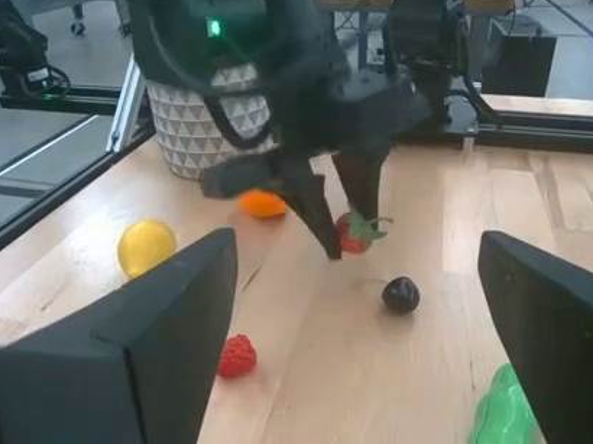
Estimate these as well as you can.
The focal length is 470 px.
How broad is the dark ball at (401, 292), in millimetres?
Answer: 25 millimetres.
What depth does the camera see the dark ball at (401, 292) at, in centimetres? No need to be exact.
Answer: 33 centimetres.
